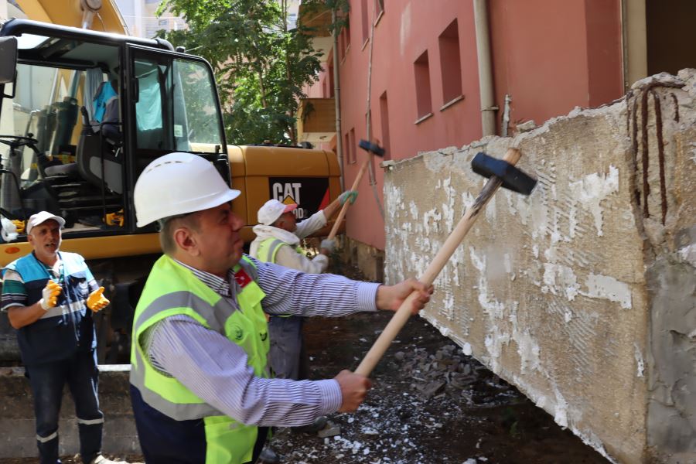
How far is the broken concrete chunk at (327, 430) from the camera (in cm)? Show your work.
Edge pixels: (317, 432), (341, 432)
Physical span ≈ 17.4 cm
Span in the image = 341 - 317 = 24 px
Focal length ≈ 620 px
Depth = focal length · physical span / span in the image = 620 · 17.4 / 24 = 449.5 cm
